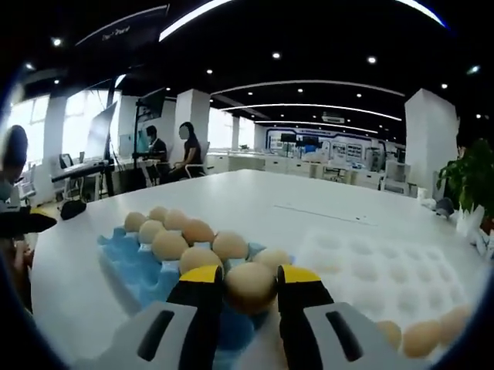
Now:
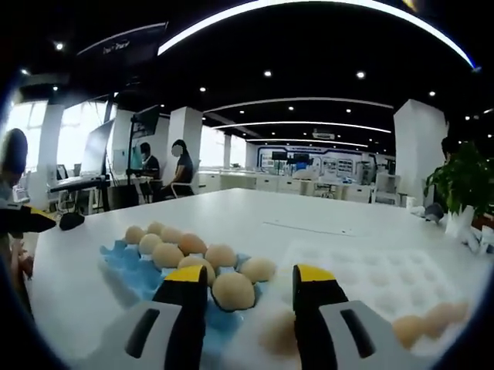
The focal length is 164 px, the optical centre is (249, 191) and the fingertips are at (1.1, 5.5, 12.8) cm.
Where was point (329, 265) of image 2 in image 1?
[346, 256]
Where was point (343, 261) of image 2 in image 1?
[361, 252]
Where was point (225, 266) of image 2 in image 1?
[235, 258]
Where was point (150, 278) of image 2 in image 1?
[150, 272]
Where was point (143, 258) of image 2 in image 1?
[143, 248]
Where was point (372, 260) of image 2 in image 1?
[389, 252]
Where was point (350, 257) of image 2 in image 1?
[367, 247]
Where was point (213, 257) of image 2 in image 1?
[221, 248]
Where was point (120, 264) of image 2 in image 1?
[118, 255]
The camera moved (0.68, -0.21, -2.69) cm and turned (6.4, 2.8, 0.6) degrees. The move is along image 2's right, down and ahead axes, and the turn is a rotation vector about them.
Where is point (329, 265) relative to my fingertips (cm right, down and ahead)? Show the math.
Match in image 1: (346, 256)
Lens distortion: too large to triangulate
Estimated depth ~ 19.3 cm
Right of the camera ~ 11.2 cm
Down from the camera ~ 10.5 cm
From the fingertips = (right, down, depth) - fingertips = (11.2, 10.5, 19.3) - (1.1, 5.5, 12.8) = (10.1, 5.0, 6.5) cm
Would closing now pinch that exact spot? no
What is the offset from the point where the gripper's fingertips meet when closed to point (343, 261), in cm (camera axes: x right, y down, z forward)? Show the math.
Match in image 1: (361, 252)
Lens distortion: too large to triangulate
Estimated depth ~ 19.9 cm
Right of the camera ~ 14.1 cm
Down from the camera ~ 10.6 cm
From the fingertips = (right, down, depth) - fingertips = (14.1, 10.6, 19.9) - (1.1, 5.5, 12.8) = (13.0, 5.1, 7.1) cm
Would closing now pinch that exact spot? no
